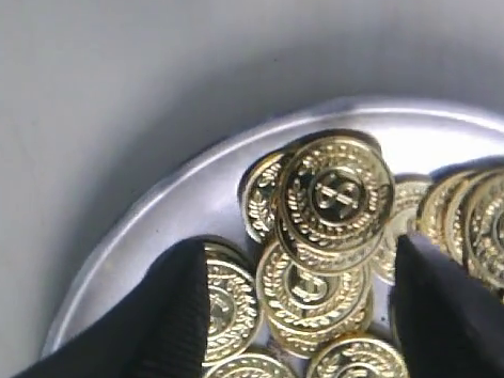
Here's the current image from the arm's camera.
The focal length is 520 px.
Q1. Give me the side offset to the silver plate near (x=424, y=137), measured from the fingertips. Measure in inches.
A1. right: 1.5

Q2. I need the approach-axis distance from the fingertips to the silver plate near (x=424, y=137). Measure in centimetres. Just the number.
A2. 4.5

